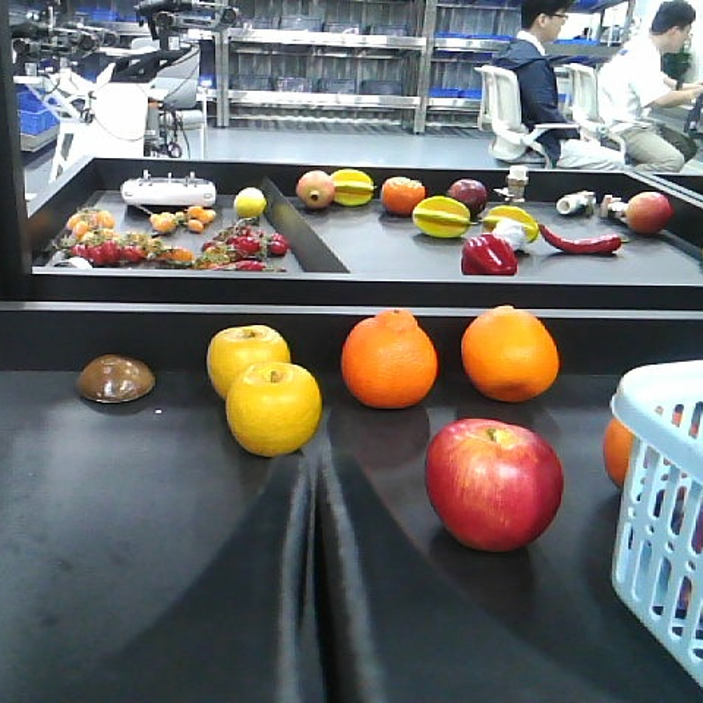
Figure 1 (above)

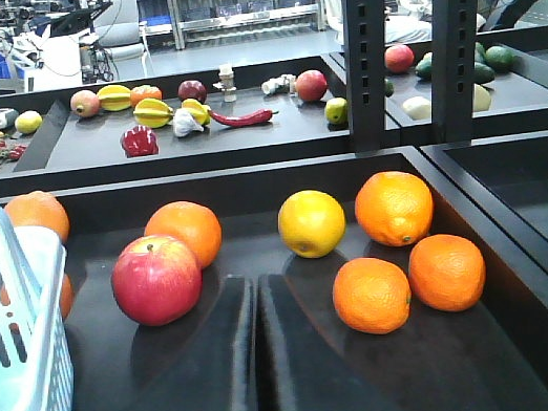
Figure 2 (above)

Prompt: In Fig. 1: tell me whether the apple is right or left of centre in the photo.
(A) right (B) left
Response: A

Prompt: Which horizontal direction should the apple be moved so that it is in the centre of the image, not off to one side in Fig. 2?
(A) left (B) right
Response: B

